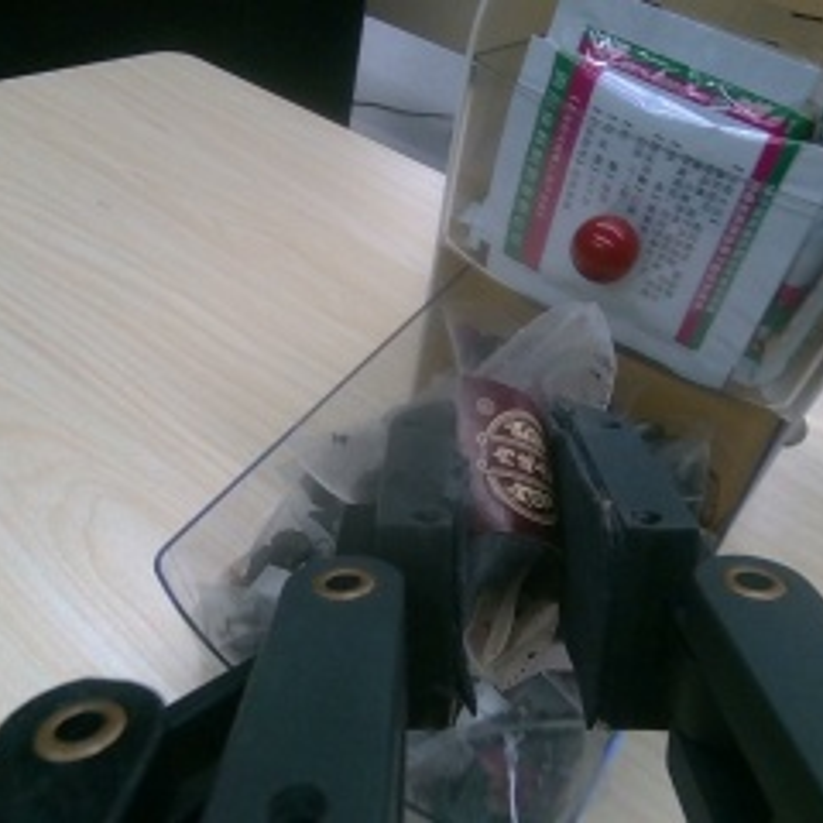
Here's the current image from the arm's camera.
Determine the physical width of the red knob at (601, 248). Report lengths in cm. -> Around 1.7 centimetres across.
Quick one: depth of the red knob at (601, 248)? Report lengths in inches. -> It's 7.5 inches away.
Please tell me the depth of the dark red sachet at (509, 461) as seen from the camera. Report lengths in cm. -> It's roughly 10.0 centimetres from the lens.
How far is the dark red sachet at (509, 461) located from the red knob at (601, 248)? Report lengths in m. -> Approximately 0.108 metres.
